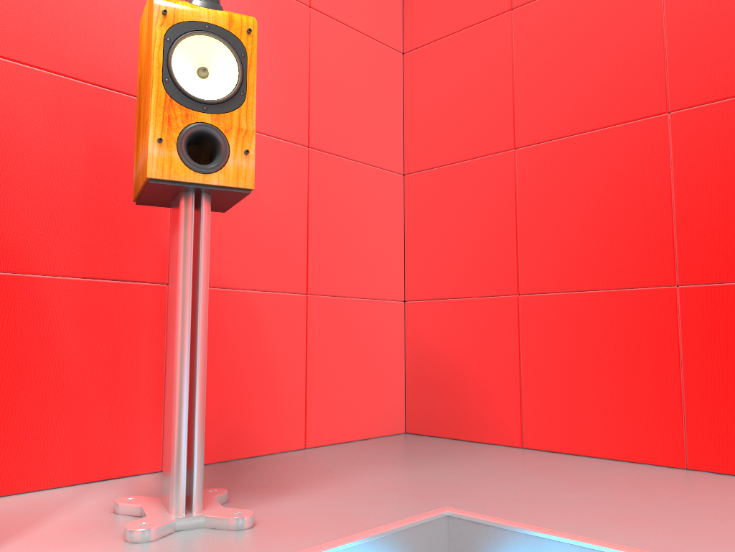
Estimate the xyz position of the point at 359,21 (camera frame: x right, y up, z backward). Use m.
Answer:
(-0.03, 0.96, -2.39)

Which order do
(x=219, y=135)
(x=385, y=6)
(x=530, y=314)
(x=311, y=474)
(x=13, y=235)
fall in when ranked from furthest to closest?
(x=385, y=6) → (x=530, y=314) → (x=311, y=474) → (x=13, y=235) → (x=219, y=135)

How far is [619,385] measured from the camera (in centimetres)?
187

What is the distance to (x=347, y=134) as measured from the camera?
2302 mm

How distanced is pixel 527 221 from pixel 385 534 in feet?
4.15

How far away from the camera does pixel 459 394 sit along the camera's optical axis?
2.26 m

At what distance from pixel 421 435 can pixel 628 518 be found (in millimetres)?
1155

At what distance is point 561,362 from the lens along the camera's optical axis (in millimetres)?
1999

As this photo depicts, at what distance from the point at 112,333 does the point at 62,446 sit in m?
0.29

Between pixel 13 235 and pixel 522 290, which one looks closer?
pixel 13 235

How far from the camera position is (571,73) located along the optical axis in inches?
80.7

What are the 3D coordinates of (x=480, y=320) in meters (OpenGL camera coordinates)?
(0.39, -0.15, -2.22)

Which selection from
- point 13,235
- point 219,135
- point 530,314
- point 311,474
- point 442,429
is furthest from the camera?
point 442,429

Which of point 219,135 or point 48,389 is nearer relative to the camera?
point 219,135

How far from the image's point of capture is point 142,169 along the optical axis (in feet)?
4.06

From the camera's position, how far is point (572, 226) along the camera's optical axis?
2.01 m

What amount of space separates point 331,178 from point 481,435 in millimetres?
1026

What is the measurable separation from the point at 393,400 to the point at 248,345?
0.69m

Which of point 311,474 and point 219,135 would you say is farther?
point 311,474

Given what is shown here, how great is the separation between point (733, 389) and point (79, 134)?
1805mm

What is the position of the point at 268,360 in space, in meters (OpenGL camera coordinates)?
(-0.31, -0.26, -1.98)

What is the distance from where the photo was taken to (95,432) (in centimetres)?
157

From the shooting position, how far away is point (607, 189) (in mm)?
1940
